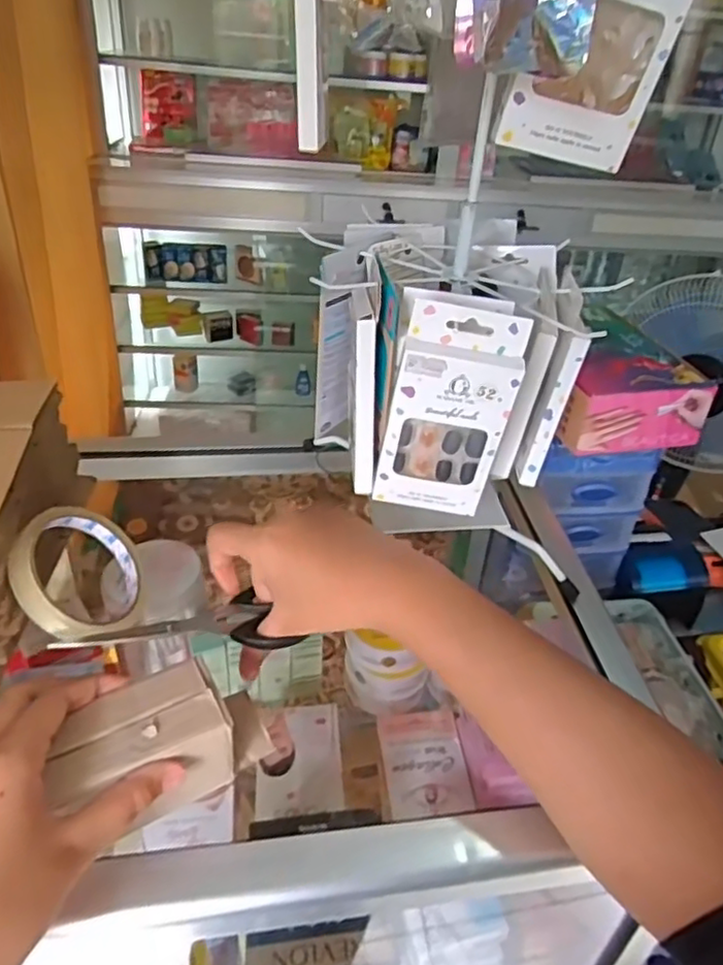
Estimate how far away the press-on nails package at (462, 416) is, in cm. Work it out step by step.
Opposite edges: (470, 295), (432, 511)
True span ≈ 13.3 cm
Apparent span = √((470 − 432)² + (511 − 295)²) = 219 px
Focal length ≈ 660 px
Distance = focal length × true span ÷ apparent span = 660 × 13.3 ÷ 219 = 40.1 cm
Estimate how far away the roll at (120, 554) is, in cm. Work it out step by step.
Opposite edges: (75, 506), (75, 646)
True span ≈ 9.3 cm
Apparent span = 646 − 506 = 140 px
Distance = focal length × true span ÷ apparent span = 660 × 9.3 ÷ 140 = 43.8 cm
